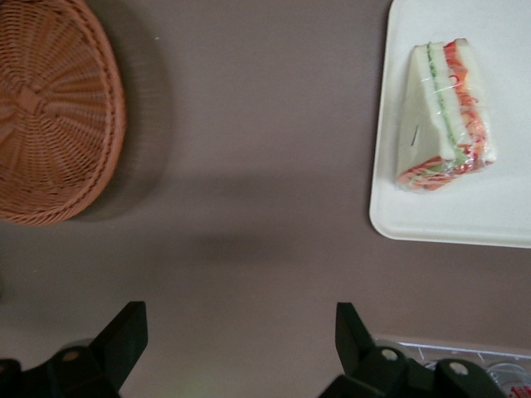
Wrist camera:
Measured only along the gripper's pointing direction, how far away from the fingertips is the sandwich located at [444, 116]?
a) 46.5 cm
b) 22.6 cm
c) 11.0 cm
c
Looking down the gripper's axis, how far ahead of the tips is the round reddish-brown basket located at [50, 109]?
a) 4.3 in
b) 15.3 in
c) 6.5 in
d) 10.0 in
d
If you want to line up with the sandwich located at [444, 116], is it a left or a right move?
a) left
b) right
b
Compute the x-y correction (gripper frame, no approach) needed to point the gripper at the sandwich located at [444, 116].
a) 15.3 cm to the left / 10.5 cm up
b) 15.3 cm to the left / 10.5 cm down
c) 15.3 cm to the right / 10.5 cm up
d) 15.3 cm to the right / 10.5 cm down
c
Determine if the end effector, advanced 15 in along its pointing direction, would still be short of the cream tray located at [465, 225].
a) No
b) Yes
a
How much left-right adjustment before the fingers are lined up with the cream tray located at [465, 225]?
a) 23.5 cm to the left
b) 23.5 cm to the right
b
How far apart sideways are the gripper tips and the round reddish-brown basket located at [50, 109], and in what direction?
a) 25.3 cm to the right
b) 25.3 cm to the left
b
